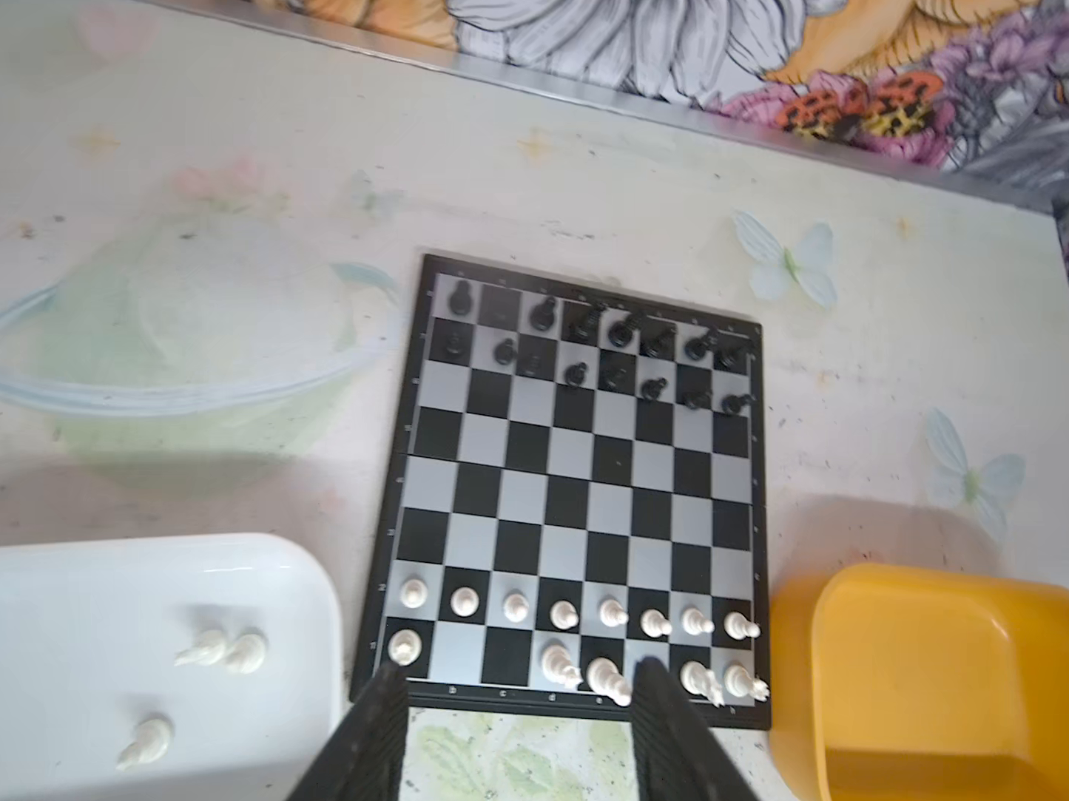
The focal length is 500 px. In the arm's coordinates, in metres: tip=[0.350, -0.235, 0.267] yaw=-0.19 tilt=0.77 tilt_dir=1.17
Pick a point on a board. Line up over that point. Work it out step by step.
Board: at (570, 481)
Where the gripper would land: (446, 602)
Offset right in the image ≈ 0.084 m
Offset up in the image ≈ 0.074 m
Image right, in the arm's axes = (cos(yaw), sin(yaw)) = (cos(-0.19), sin(-0.19)) = (0.982, -0.189)
Image up, in the arm's axes = (-sin(yaw), cos(yaw)) = (0.189, 0.982)
Move = offset right · image right + offset up · image up = 0.084 · (0.982, -0.189) + 0.074 · (0.189, 0.982) = (0.096, 0.057) m
Goal = tip + move = (0.350, -0.235) + (0.096, 0.057) = (0.446, -0.178) m
Length of the move = √(0.096² + 0.057²) = 0.112 m
Lined up already (within 0.02 m)? 0.112 ≥ 0.02, so no
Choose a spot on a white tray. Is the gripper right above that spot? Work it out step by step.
White tray: at (83, 554)
Where the gripper would land: (446, 602)
Offset right in the image ≈ -0.182 m
Offset up in the image ≈ 0.027 m
Image right, in the arm's axes = (cos(yaw), sin(yaw)) = (cos(-0.19), sin(-0.19)) = (0.982, -0.189)
Image up, in the arm's axes = (-sin(yaw), cos(yaw)) = (0.189, 0.982)
Move = offset right · image right + offset up · image up = -0.182 · (0.982, -0.189) + 0.027 · (0.189, 0.982) = (-0.174, 0.061) m
Goal = tip + move = (0.350, -0.235) + (-0.174, 0.061) = (0.176, -0.174) m
Length of the move = √((-0.174)² + 0.061²) = 0.184 m
Lined up (within 0.02 m)? 0.184 ≥ 0.02, so no
